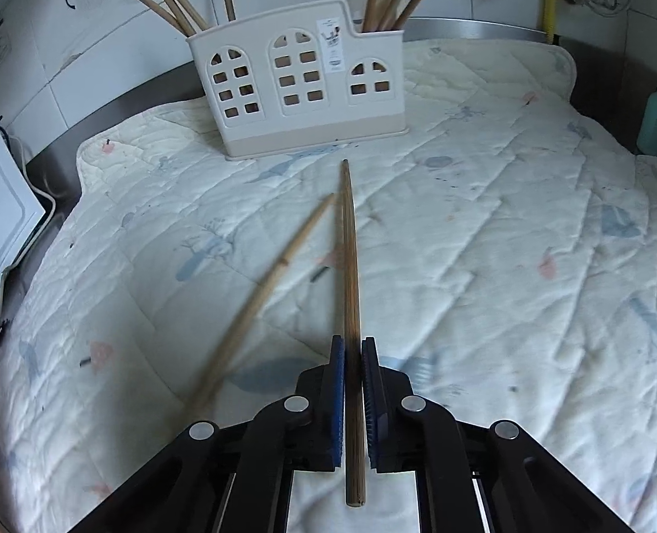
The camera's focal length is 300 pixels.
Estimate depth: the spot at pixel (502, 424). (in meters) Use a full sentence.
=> The spot at pixel (502, 424) appears at a camera distance of 0.064 m.
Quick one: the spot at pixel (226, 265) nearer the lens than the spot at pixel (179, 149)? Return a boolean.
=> true
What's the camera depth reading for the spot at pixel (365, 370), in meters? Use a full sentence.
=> Measured from the camera, the spot at pixel (365, 370) is 0.097 m away.
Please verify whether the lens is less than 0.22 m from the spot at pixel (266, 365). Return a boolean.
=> true
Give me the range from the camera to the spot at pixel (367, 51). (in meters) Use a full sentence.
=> The camera sees the spot at pixel (367, 51) at a depth of 0.213 m.
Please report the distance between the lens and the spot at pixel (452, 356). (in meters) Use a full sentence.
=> The distance between the lens and the spot at pixel (452, 356) is 0.125 m.
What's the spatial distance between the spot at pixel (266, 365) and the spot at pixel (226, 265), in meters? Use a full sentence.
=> Between the spot at pixel (266, 365) and the spot at pixel (226, 265), the distance is 0.079 m.
